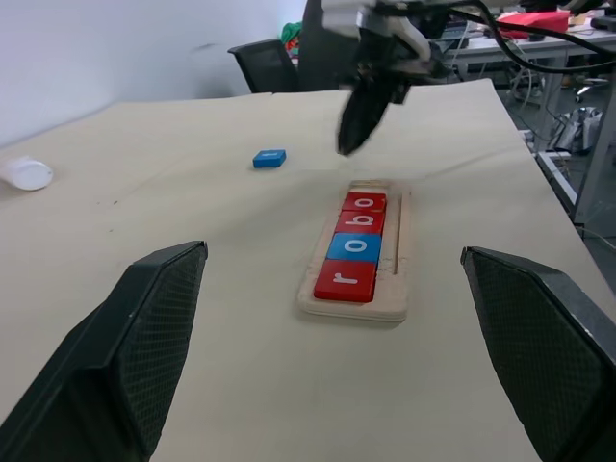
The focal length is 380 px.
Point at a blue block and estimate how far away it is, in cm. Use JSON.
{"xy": [353, 247], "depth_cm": 26.0}
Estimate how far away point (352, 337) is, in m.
0.205
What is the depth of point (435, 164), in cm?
39.0
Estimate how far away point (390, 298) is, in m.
0.220
